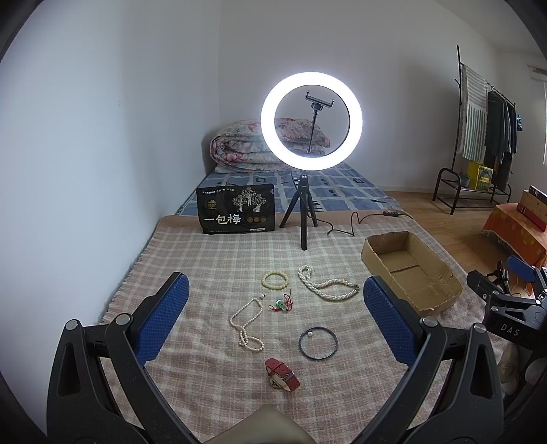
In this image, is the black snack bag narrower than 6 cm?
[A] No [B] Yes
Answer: A
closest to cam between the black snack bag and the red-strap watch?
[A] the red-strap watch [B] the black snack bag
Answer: A
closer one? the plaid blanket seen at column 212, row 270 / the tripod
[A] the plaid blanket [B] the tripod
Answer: A
